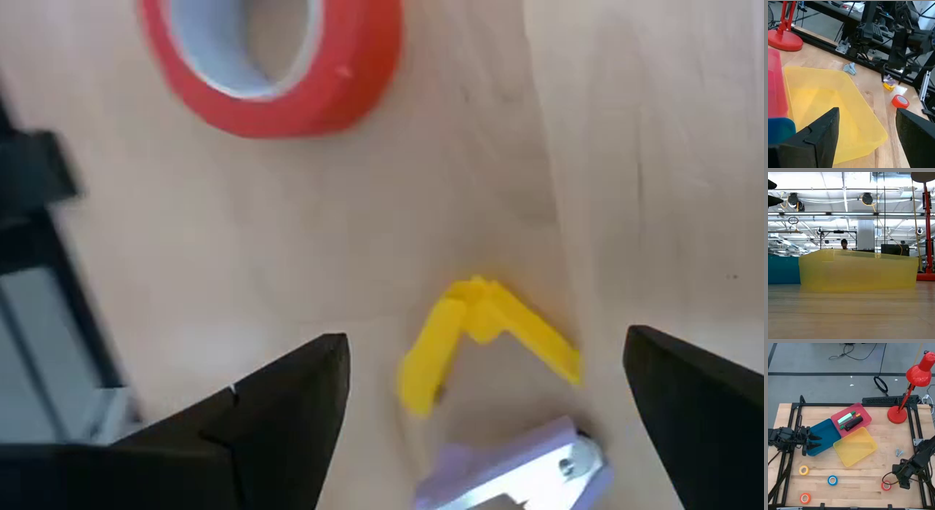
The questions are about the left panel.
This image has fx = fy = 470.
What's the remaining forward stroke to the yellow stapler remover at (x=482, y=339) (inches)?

Around 0.5 in forward.

